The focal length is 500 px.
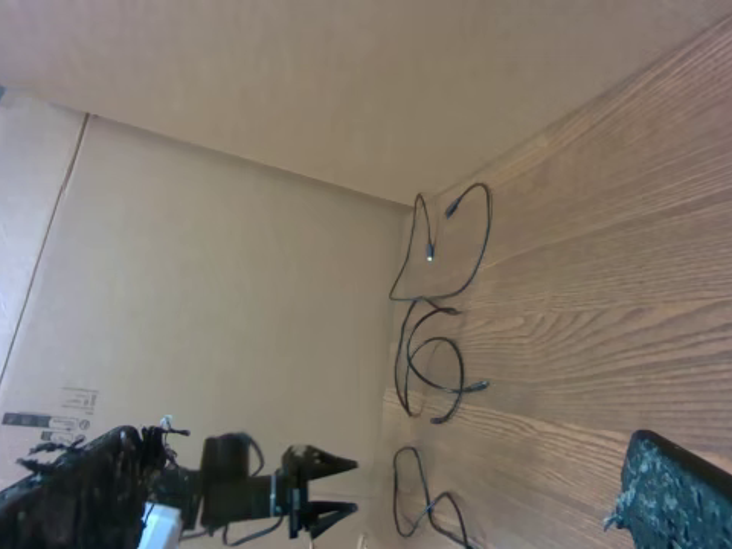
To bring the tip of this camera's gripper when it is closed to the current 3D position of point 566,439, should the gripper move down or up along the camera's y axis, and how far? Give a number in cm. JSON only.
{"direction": "down", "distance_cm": 14.2}

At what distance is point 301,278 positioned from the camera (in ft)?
3.36

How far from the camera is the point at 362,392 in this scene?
1030mm

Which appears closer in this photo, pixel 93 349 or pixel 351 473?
pixel 93 349

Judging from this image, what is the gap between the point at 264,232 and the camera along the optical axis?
1.01 m

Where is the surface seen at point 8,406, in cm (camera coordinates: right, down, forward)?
(-58.5, 21.6, 84.1)

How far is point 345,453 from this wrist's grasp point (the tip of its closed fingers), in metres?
0.96

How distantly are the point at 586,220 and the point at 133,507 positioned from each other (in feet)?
1.82

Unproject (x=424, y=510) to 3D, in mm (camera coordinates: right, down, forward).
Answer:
(94, 375, 783)

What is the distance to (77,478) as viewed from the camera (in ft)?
0.24

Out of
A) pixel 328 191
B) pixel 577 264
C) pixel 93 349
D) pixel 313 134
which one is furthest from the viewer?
pixel 328 191

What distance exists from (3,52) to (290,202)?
504 millimetres

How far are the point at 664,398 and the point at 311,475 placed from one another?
1.487 feet

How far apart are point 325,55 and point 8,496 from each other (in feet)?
1.94

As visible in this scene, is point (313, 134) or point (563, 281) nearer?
point (563, 281)

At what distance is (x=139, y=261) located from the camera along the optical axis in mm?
940

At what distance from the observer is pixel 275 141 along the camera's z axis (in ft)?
2.78

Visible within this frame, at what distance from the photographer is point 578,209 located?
56.3cm

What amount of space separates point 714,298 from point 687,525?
0.39 m

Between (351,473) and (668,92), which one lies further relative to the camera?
(351,473)

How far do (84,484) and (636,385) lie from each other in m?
0.48

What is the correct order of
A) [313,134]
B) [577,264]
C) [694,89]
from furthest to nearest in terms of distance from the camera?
1. [313,134]
2. [577,264]
3. [694,89]

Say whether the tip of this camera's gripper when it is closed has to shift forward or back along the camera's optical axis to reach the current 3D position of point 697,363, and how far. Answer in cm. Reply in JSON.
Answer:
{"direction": "forward", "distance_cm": 29.5}

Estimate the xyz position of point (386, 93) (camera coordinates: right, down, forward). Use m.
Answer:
(0.028, -0.235, 0.643)

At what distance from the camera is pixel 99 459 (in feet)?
0.26

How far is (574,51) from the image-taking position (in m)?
0.50

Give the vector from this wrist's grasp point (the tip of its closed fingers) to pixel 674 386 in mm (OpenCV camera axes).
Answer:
(258, 61, 311)
